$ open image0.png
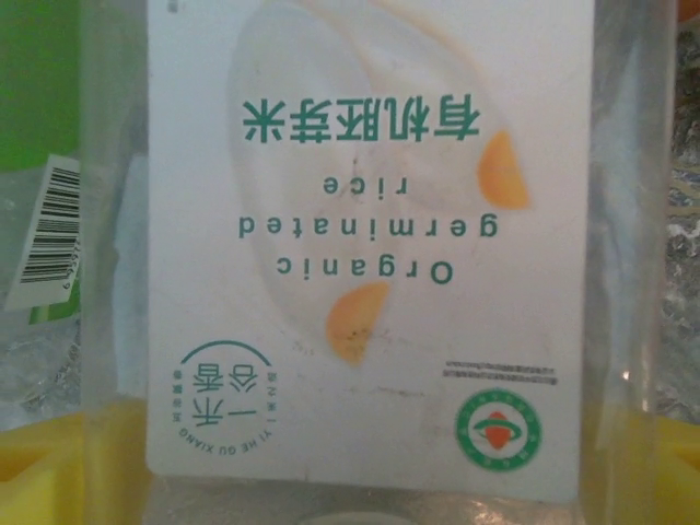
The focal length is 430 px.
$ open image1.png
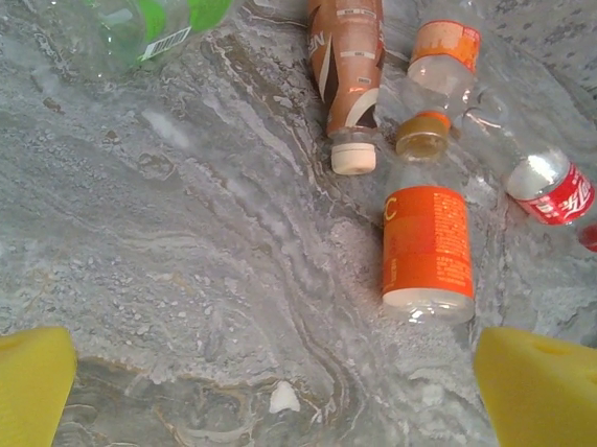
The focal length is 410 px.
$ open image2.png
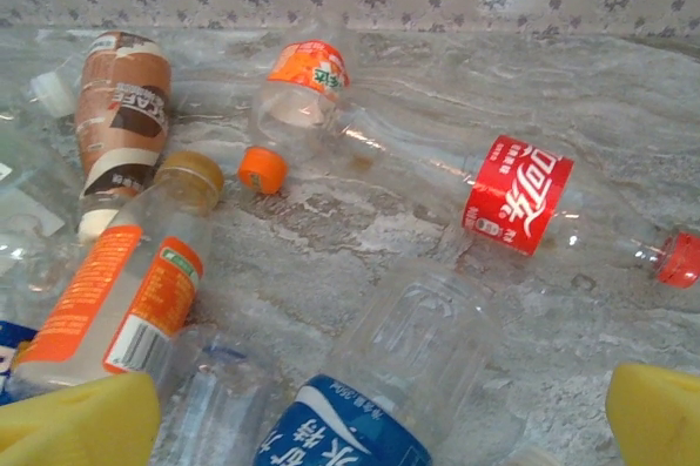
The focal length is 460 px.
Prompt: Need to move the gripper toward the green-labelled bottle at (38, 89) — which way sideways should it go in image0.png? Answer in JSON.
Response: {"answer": "left"}

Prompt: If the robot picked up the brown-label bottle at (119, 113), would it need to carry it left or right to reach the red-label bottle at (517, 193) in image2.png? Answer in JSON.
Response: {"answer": "right"}

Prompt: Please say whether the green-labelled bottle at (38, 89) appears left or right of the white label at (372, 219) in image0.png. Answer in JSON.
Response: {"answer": "left"}

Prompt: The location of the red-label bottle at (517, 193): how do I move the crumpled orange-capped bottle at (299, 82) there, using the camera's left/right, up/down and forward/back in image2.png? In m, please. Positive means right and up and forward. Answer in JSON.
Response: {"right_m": 0.13, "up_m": -0.08, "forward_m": -0.07}

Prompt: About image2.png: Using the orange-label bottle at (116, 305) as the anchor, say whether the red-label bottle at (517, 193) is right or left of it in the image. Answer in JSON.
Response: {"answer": "right"}

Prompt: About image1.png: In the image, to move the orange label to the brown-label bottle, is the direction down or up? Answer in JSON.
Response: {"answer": "up"}

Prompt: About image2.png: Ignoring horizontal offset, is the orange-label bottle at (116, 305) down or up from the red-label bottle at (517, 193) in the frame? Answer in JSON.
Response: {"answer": "down"}

